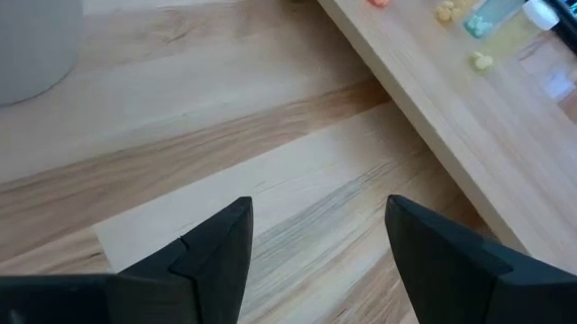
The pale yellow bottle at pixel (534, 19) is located 24.5 cm from the end effector's fingertips.
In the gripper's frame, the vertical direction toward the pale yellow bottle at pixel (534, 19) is up.
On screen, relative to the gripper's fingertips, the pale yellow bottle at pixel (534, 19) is higher.
